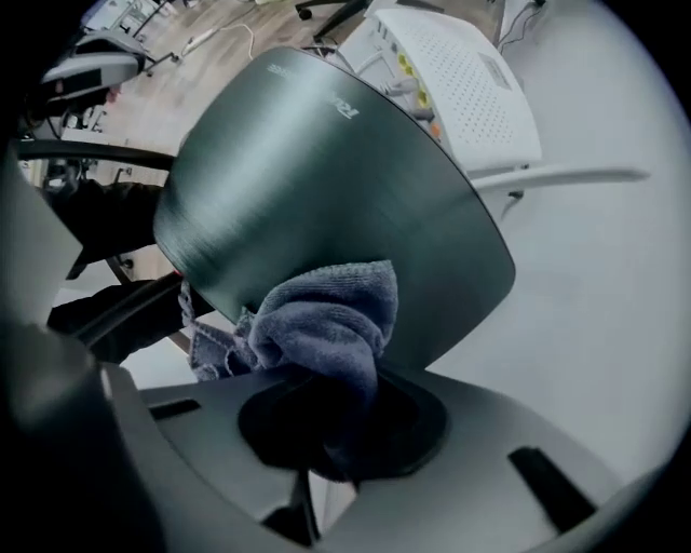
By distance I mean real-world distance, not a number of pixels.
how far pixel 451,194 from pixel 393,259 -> My estimate is 4.9cm.
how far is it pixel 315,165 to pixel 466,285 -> 11.2cm or so.
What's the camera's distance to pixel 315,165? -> That's 7.3cm.
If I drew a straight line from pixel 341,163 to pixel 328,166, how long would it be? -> Straight line: 0.7cm.
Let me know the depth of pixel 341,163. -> 7.2cm, roughly.
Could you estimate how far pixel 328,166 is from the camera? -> That's 7.3cm.
